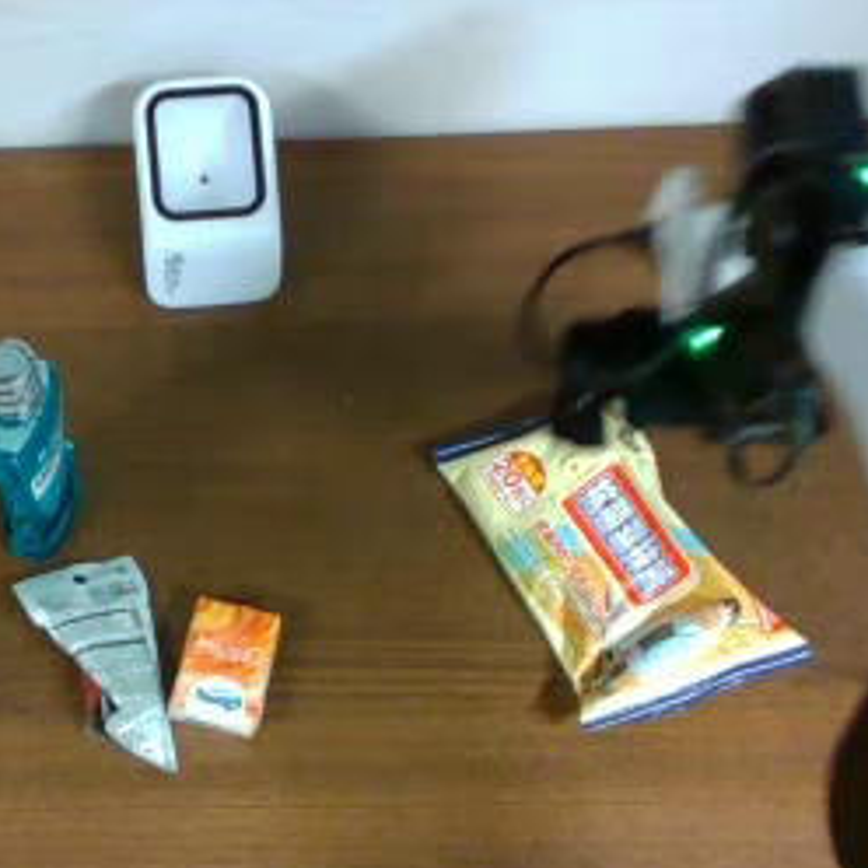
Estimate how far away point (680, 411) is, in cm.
81.2
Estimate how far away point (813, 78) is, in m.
0.722
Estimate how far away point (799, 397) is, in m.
0.827
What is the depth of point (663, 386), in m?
0.813
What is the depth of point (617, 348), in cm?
82.2
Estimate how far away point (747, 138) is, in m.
0.748
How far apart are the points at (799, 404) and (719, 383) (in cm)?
7.0
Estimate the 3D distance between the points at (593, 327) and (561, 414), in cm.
6.6
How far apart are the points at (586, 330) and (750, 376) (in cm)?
10.0
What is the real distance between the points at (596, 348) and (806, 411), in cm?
11.2
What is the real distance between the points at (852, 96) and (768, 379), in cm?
13.3
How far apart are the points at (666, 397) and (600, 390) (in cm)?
3.5
